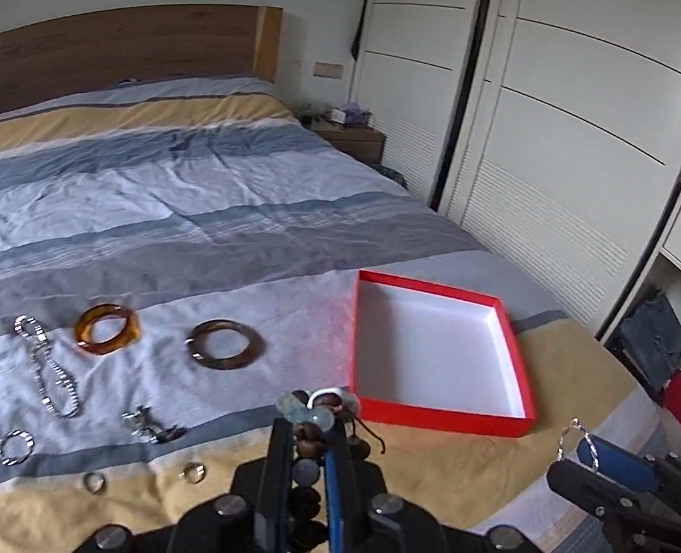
How far does the wooden headboard at 93,53 lie from the point of view of this shot (inches)? Roughly is fine.
About 48 inches.
which one is more distant the spot at pixel 42,67 or the striped bedspread at 124,205
The spot at pixel 42,67.
So is the spot at pixel 281,181 further from the camera than 19 inches, would you say?
Yes.
Is the nightstand at 351,139 at less than 90 inches from the camera?
Yes.
Which one is less deep in the scene, the spot at pixel 228,552 or the spot at pixel 576,543?
The spot at pixel 228,552.
How far from the nightstand at 351,139 is the striped bedspread at 124,205 (inches)? Roughly is fine.
About 53 inches.
